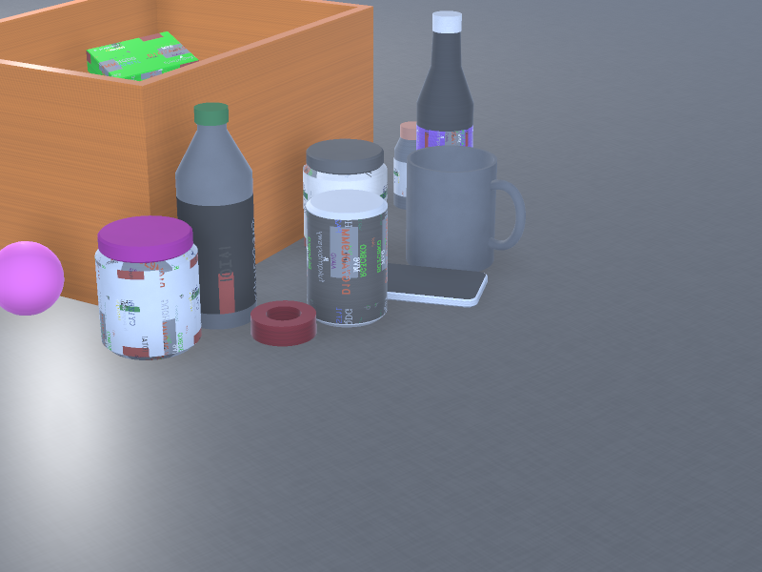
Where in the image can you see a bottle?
(219,218)

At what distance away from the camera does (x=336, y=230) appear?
48.89 inches

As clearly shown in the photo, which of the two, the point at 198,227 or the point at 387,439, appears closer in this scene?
the point at 387,439

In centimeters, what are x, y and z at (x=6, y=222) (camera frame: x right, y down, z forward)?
(-35.9, -6.1, 134.9)

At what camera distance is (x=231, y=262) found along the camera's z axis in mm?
1255

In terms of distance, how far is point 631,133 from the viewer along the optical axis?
186.0cm

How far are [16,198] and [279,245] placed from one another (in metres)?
0.273

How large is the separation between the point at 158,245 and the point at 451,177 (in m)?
0.321

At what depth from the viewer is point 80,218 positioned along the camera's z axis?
4.260ft

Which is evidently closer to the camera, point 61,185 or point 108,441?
point 108,441

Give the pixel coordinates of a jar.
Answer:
(148,287)

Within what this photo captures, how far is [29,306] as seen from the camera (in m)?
1.274

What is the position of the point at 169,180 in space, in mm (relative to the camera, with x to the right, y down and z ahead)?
(-191, -95, 1268)

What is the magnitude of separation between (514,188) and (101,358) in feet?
1.424

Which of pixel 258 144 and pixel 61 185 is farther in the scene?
pixel 258 144

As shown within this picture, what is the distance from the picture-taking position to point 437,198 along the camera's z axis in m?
1.372

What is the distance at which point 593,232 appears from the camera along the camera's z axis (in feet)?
4.969

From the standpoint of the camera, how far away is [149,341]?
1.202 meters

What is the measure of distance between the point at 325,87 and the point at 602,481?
0.609 meters
